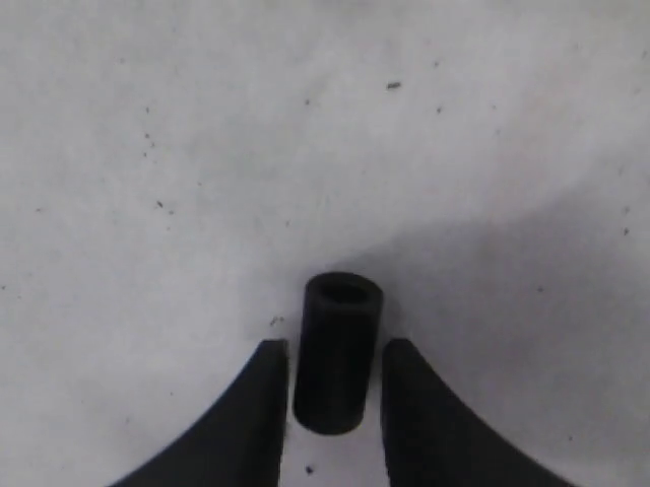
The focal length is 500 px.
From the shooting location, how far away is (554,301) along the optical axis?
0.110m

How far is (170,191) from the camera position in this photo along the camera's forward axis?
11.4 centimetres

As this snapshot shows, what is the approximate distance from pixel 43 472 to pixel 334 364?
112 millimetres

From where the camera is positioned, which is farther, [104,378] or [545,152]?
[104,378]

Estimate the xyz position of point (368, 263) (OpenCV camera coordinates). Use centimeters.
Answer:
(0.8, 1.0, 11.4)

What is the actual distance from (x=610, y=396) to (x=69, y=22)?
147mm

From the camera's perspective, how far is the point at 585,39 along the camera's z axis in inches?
3.51

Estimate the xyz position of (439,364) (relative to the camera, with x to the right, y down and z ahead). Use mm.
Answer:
(26, 35, 121)

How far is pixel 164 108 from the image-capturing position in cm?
10.8

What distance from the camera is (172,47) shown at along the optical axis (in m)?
0.102

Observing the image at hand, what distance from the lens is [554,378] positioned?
0.118 meters

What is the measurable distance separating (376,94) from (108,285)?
0.272 ft

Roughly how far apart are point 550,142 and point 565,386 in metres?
0.060

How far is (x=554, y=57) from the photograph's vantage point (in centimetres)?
9.1

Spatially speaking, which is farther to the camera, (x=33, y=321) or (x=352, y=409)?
(x=33, y=321)

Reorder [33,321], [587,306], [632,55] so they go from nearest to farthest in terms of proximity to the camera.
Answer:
[632,55] → [587,306] → [33,321]

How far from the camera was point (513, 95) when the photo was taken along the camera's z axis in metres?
0.095

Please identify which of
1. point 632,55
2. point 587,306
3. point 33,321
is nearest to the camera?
point 632,55

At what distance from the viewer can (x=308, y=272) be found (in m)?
0.117

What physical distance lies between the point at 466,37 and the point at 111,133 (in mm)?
79

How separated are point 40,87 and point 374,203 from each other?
7.9 cm

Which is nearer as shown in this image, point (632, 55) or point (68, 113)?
point (632, 55)

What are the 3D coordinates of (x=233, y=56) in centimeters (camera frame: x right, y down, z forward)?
(-2.0, -3.4, 10.1)
